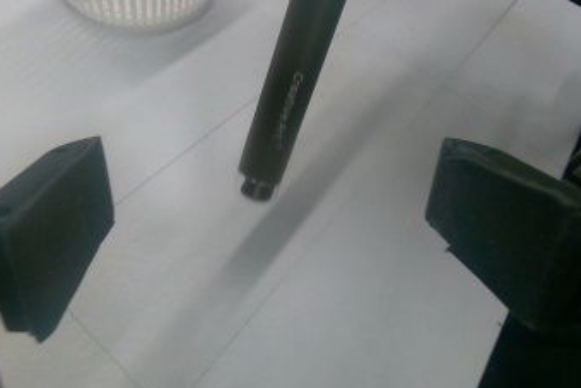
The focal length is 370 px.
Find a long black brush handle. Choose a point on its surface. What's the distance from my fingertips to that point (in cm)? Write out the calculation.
Where the fingertips would meet: pixel (262, 175), depth ≈ 10.8 cm
Long black brush handle: pixel (286, 96), depth ≈ 13.9 cm
Forward = object depth - fingertip depth = 13.9 - 10.8 = 3.1 cm
Right of the fingertips ≈ 1.0 cm
Down from the fingertips ≈ -3.1 cm
Total distance = √(forward² + right² + down²) = √(3.1² + 1.0² + (-3.1)²) = 4.5 cm
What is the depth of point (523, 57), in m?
0.341
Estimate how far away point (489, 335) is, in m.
0.203
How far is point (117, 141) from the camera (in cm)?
22.0
